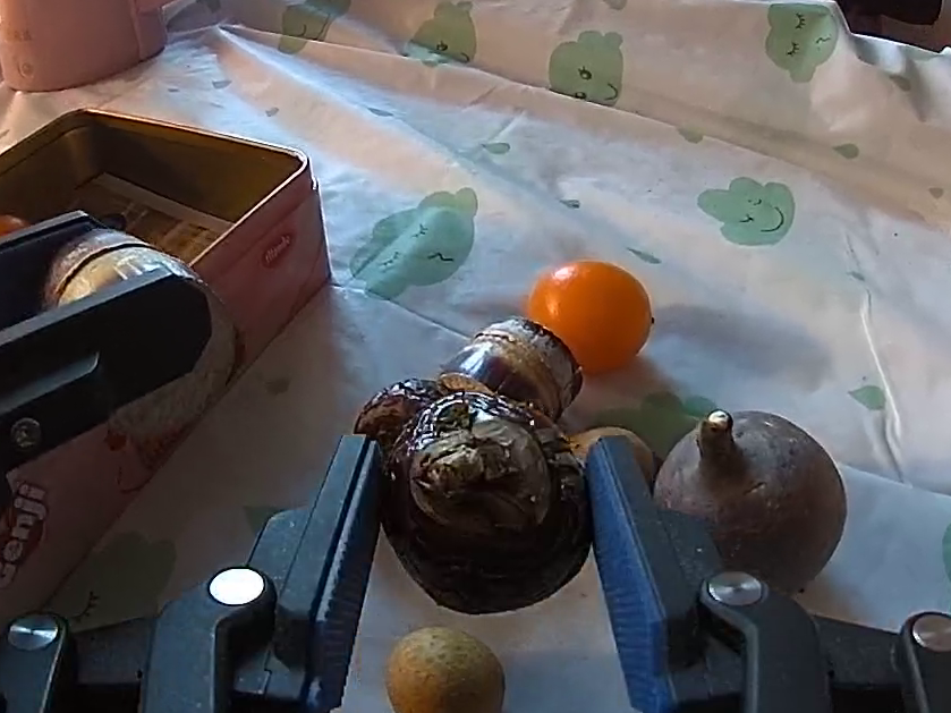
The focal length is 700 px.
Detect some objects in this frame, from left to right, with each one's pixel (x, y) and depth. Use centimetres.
- orange fruit: [600, 311], 20.7 cm
- brown round root vegetable: [771, 498], 13.6 cm

